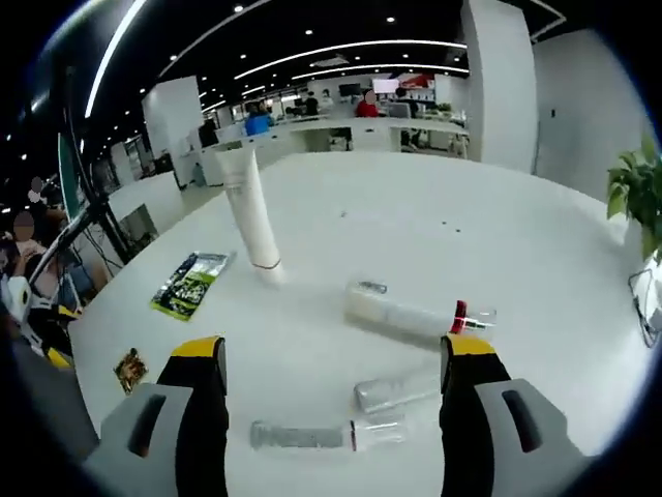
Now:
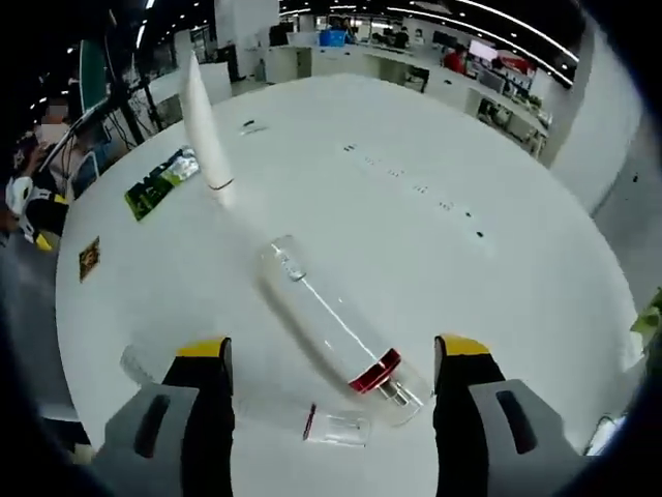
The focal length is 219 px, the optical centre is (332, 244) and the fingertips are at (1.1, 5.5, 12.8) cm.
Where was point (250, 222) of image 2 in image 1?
[310, 285]
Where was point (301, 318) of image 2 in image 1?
[404, 324]
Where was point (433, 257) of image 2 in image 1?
[442, 256]
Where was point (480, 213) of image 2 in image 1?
[452, 217]
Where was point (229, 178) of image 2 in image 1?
[278, 256]
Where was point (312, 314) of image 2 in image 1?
[408, 317]
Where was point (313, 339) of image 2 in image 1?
[423, 332]
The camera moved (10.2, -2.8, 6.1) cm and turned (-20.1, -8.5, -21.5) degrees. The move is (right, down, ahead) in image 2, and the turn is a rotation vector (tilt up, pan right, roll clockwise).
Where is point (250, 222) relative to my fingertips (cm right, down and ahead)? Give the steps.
Match in image 1: (310, 285)
Lens distortion: small
Corrected for the turn = (310, 285) rotated by (20.1, 8.5, 21.5) degrees = (343, 204)
Parallax in x = 343 - 250 = 93 px
Pixels from centre = 343 - 332 = 11 px
Depth = (focal length × move right - pixels from centre × move ahead) / parallax = (219 × 10.2 - 11 × 6.1) / 93 = (2233.8 - 67.1) / 93 = 2166.7 / 93 = 23.3 cm
Right of the camera ≈ -9.1 cm
Down from the camera ≈ -2.5 cm
From the fingertips = (right, down, depth) - fingertips = (-9.1, -2.5, 23.3) - (1.1, 5.5, 12.8) = (-10.2, -8.0, 10.5) cm
Would closing now pinch that exact spot? no
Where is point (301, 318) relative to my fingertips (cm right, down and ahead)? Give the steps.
Match in image 1: (404, 324)
Lens distortion: small
Corrected for the turn = (404, 324) rotated by (20.1, 8.5, 21.5) degrees = (414, 273)
Parallax in x = 414 - 301 = 113 px
Pixels from centre = 414 - 332 = 82 px
Depth = (focal length × move right - pixels from centre × move ahead) / parallax = (219 × 10.2 - 82 × 6.1) / 113 = (2233.8 - 500.2) / 113 = 1733.6 / 113 = 15.3 cm
Right of the camera ≈ -2.3 cm
Down from the camera ≈ 5.4 cm
From the fingertips = (right, down, depth) - fingertips = (-2.3, 5.4, 15.3) - (1.1, 5.5, 12.8) = (-3.4, -0.1, 2.5) cm
Would closing now pinch that exact spot? no
